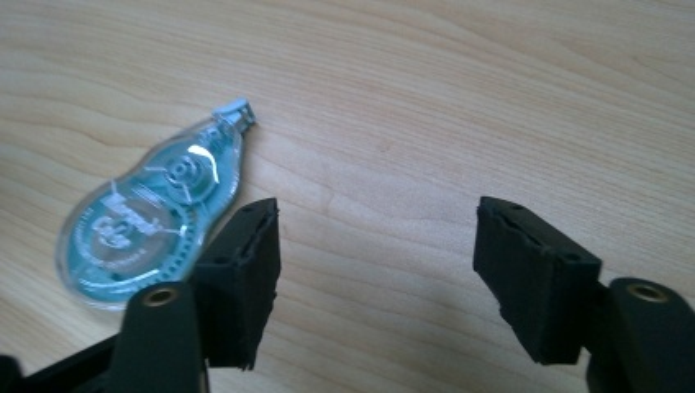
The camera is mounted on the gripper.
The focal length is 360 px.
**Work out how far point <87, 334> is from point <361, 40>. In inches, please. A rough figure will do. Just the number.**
7

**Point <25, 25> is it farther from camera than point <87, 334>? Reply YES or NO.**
YES

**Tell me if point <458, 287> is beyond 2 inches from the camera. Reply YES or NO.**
YES

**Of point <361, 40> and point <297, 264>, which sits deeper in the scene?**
point <361, 40>

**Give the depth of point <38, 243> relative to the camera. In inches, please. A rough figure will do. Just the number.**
6

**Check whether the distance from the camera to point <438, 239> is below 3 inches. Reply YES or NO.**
NO

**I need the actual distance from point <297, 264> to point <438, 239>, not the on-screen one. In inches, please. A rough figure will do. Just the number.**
2

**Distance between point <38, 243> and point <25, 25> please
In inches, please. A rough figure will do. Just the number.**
6

